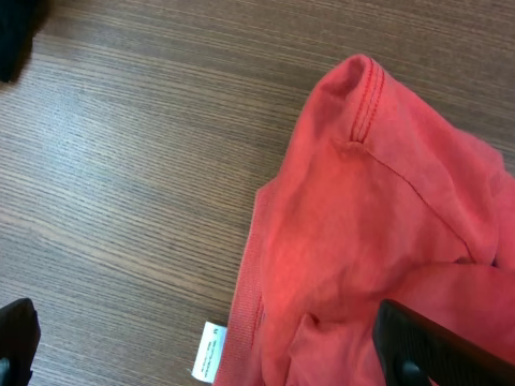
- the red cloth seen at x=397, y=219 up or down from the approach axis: down
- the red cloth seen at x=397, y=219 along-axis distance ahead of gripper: 97 mm
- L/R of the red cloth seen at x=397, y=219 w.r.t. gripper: right
